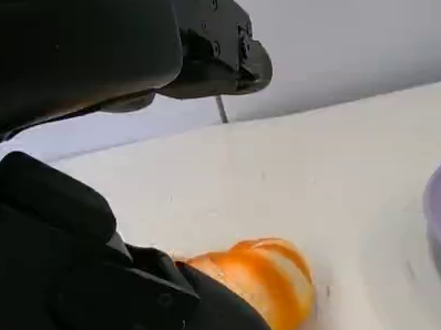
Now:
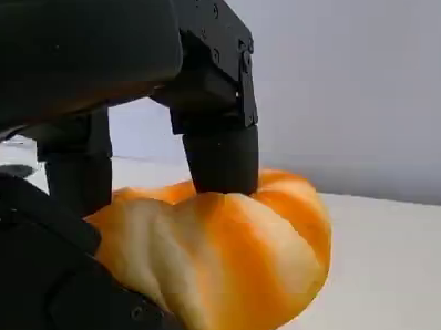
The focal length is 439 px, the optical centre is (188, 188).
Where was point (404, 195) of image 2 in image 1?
[394, 91]
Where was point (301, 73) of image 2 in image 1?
[273, 16]
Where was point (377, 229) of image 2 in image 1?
[380, 122]
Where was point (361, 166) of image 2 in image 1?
[349, 79]
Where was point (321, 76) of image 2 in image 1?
[290, 13]
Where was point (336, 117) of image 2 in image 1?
[314, 44]
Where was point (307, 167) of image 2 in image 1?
[303, 96]
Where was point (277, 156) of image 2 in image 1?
[275, 95]
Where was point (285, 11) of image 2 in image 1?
out of view
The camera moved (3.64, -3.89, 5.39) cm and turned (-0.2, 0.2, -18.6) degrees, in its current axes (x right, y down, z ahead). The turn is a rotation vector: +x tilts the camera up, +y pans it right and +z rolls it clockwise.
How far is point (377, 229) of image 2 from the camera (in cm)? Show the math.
Same point in image 1: (380, 122)
Lens distortion: small
With the camera's turn undone = (380, 122) rotated by (0.2, -0.2, 18.6) degrees = (390, 185)
Disparity in y = 185 - 229 = -44 px
Pixels from centre = 185 - 188 = -3 px
Depth = (focal length · move down - pixels from centre · move ahead) / disparity = (439 · (-3.89) - (-3) · 5.39) / (-44) = (-1707.71 - (-16.17)) / (-44) = -1691.54 / (-44) = 38.4 cm
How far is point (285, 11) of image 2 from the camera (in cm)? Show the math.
Same point in image 1: out of view, so can't triangulate
Estimated depth ≈ 38.0 cm
